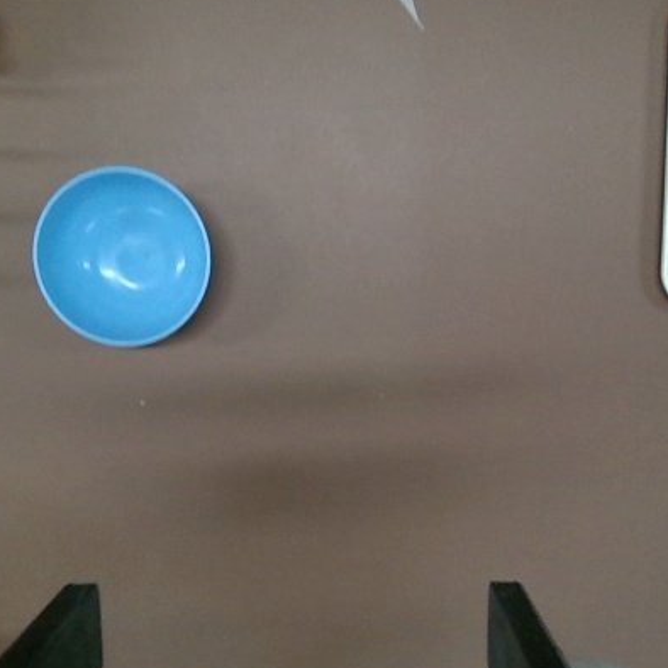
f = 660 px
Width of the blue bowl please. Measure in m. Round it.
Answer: About 0.13 m
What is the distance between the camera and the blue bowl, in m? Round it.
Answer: About 0.53 m
